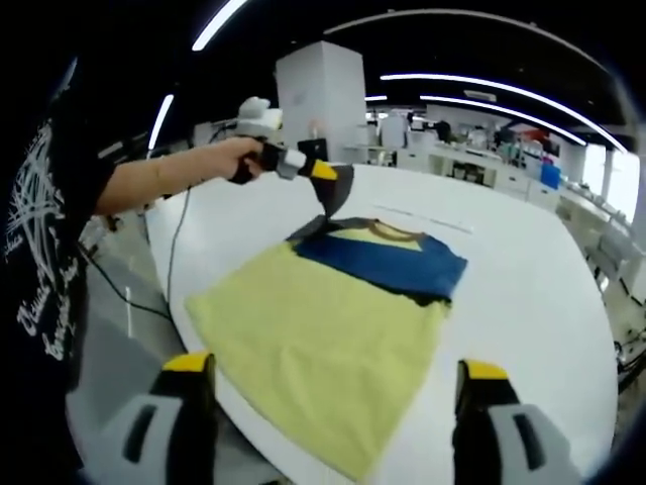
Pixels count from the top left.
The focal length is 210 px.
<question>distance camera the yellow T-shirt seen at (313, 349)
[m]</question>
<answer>It's 0.239 meters away.</answer>
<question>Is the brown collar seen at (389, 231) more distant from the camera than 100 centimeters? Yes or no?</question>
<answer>No</answer>
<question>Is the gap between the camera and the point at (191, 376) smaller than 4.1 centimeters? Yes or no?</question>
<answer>No</answer>
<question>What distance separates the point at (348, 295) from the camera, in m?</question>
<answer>About 0.305 meters from the camera.</answer>
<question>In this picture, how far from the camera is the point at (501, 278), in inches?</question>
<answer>The point at (501, 278) sits about 11.4 inches away.</answer>
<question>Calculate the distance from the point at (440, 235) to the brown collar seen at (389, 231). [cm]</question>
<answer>Just about 12.1 centimeters.</answer>
